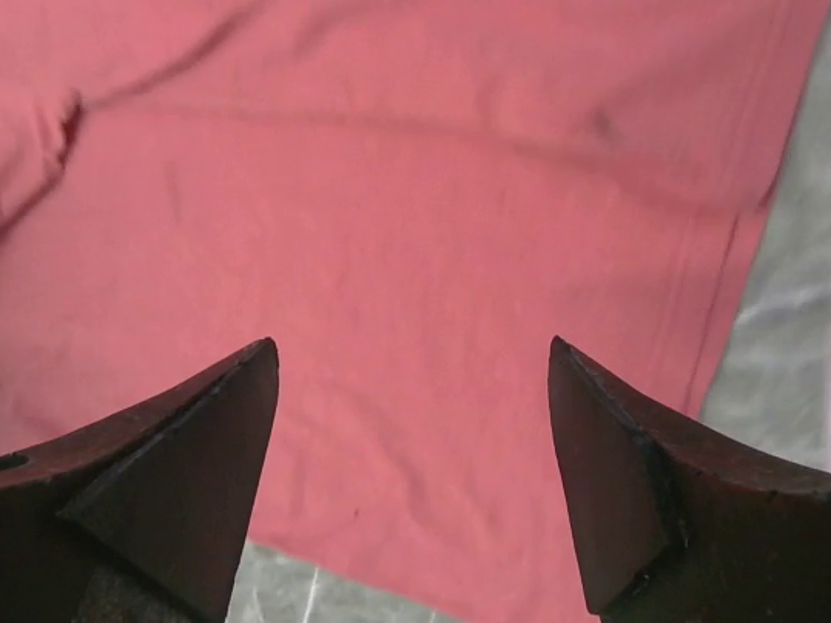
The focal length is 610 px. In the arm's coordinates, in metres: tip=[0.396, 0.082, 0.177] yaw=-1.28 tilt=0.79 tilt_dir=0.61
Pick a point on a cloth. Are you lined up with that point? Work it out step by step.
Cloth: pixel (407, 145)
Where the gripper would land if lowered straight down: (522, 275)
Gap right in the picture ≈ -0.060 m
Gap up in the picture ≈ 0.065 m
Picture right, in the arm's axes = (cos(yaw), sin(yaw)) = (cos(-1.28), sin(-1.28)) = (0.287, -0.958)
Picture up, in the arm's axes = (-sin(yaw), cos(yaw)) = (0.958, 0.287)
Move = gap right × picture right + gap up × picture up = -0.060 × (0.287, -0.958) + 0.065 × (0.958, 0.287) = (0.045, 0.076) m
Goal = tip + move = (0.396, 0.082) + (0.045, 0.076) = (0.441, 0.158) m
Length of the move = √(0.045² + 0.076²) = 0.088 m
Lined up (within 0.02 m)? 0.088 ≥ 0.02, so no
